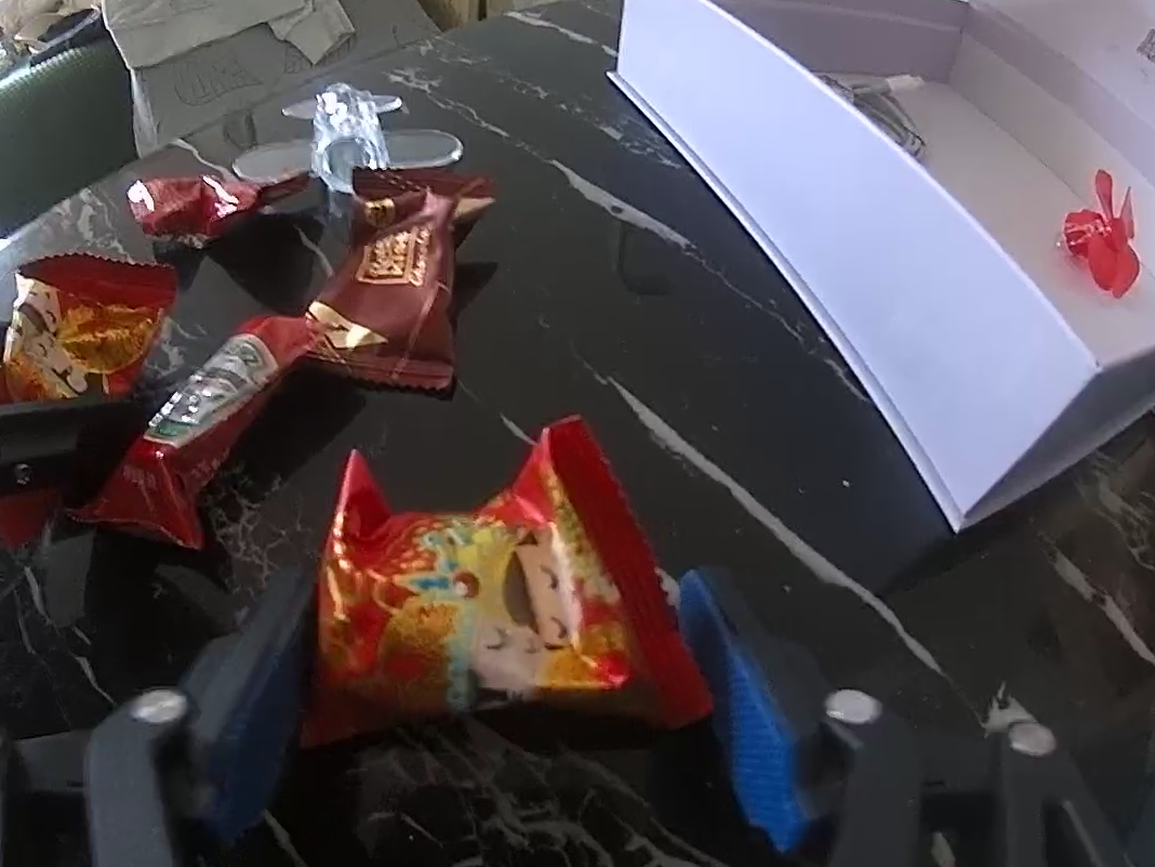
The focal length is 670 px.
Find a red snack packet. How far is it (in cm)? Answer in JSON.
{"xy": [520, 598], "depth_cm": 9.5}
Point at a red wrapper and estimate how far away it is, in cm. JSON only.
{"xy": [383, 315], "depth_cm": 16.2}
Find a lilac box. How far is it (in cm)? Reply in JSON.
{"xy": [929, 286], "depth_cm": 12.8}
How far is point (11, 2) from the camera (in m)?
1.205
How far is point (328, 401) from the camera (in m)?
0.155
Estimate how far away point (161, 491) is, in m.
0.123
